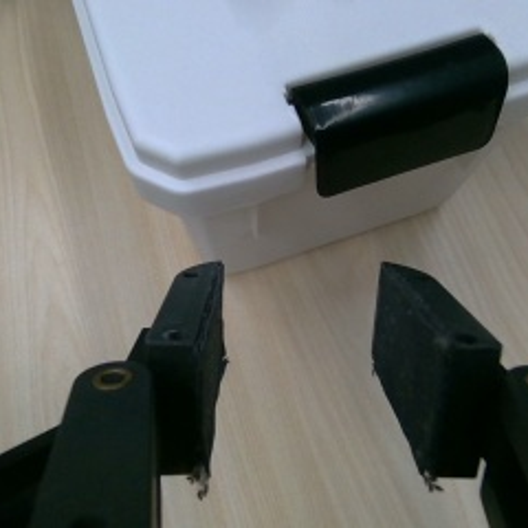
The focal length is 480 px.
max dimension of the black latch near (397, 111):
7 cm
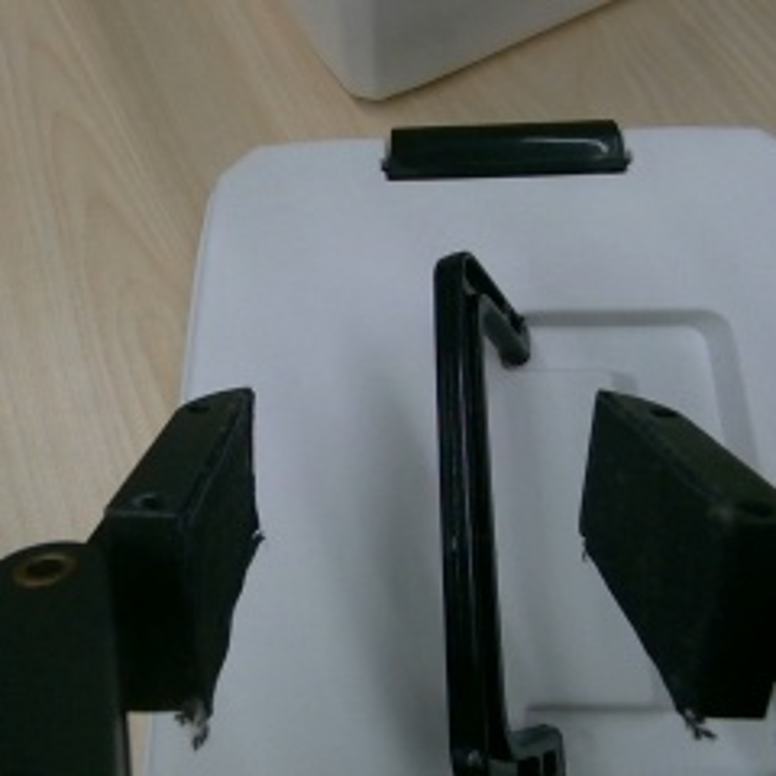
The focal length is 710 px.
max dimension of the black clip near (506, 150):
7 cm
